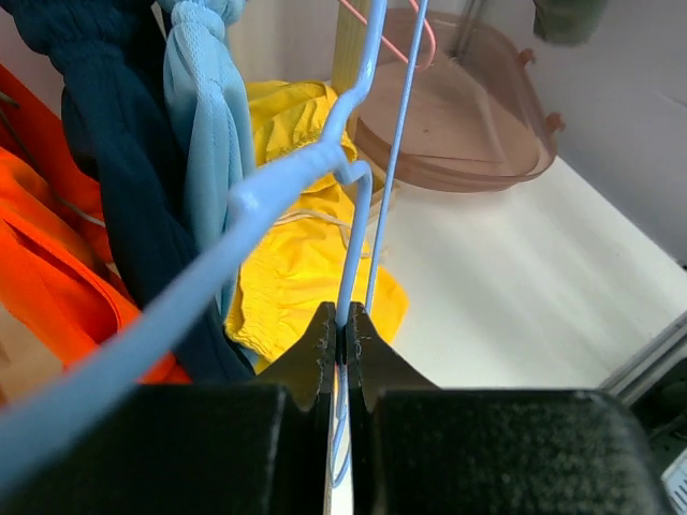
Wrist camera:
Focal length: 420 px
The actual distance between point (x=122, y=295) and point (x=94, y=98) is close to 0.117 m.
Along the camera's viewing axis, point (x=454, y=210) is 0.685 m out.
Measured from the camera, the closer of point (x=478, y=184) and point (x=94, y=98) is point (x=94, y=98).
